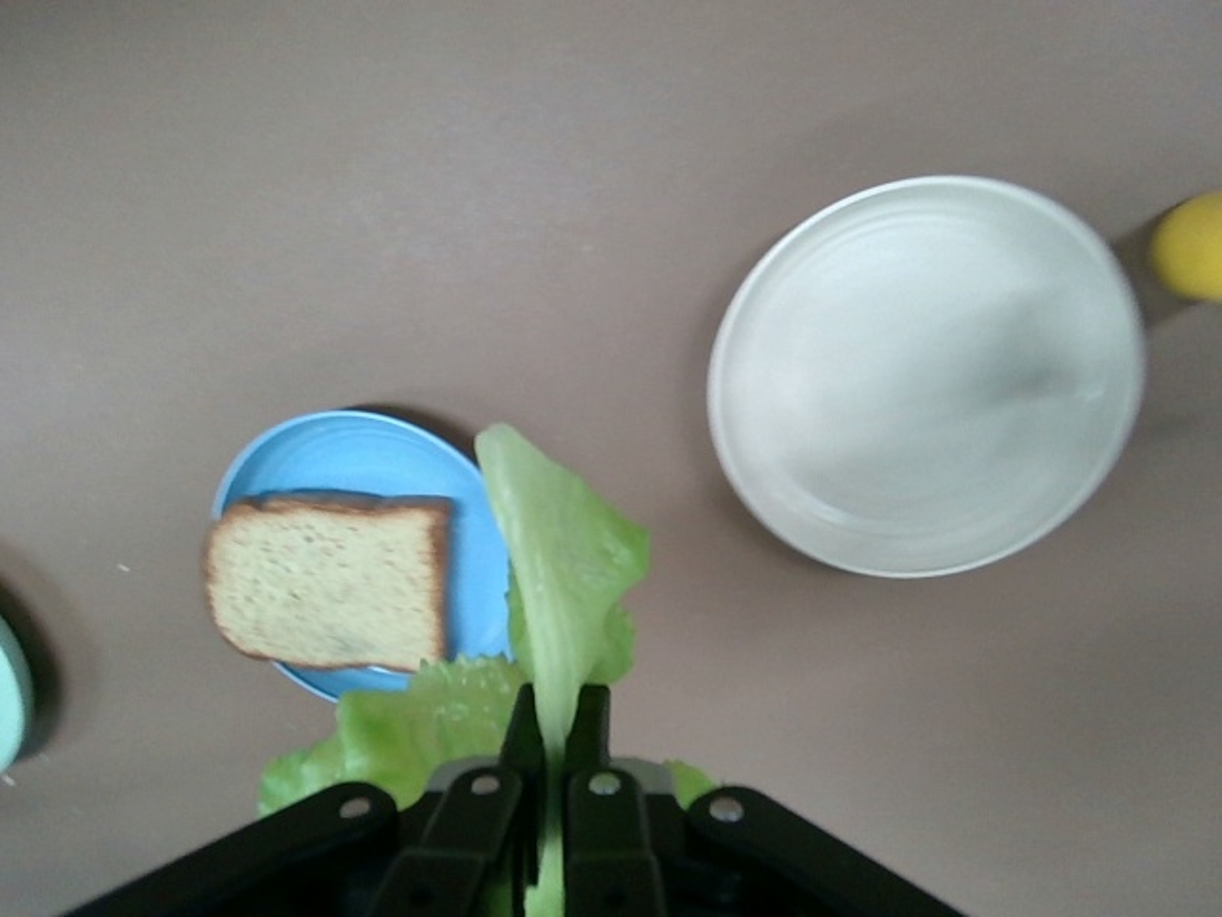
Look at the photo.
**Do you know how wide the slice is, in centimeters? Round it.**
about 14 centimeters

